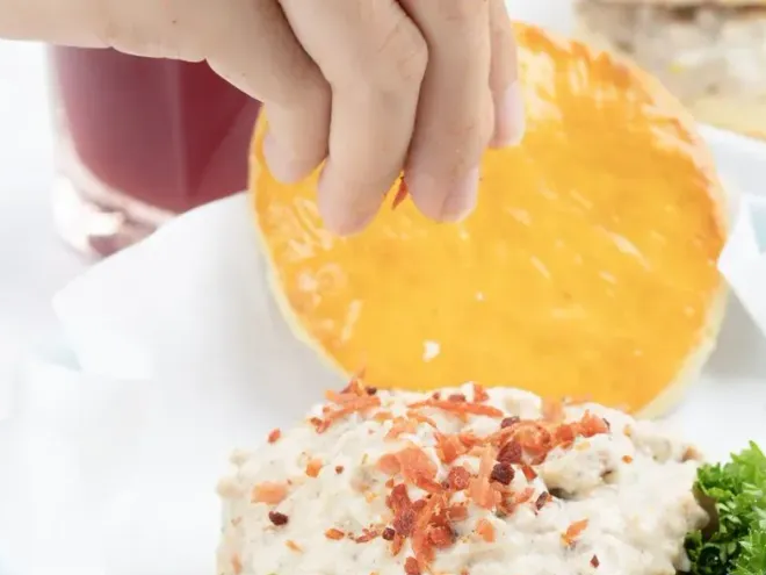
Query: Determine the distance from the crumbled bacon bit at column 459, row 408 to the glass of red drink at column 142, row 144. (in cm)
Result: Approx. 15.6 cm
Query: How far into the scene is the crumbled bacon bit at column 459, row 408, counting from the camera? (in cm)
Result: Approx. 42.1 cm
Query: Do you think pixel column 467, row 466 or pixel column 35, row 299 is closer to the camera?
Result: Pixel column 467, row 466
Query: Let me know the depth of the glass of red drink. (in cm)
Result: Approx. 54.4 cm
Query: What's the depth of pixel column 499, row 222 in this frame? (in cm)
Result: Approx. 49.3 cm
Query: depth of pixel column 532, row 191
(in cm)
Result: Approx. 49.6 cm
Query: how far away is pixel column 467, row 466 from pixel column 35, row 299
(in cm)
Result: Approx. 19.6 cm
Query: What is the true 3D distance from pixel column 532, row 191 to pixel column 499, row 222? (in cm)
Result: Approx. 1.0 cm
